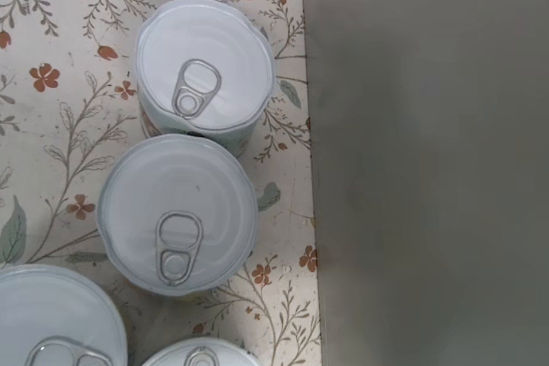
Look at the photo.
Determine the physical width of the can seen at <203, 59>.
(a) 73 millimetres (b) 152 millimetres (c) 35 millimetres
(a)

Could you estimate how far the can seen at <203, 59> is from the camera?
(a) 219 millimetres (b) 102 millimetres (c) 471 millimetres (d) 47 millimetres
(a)

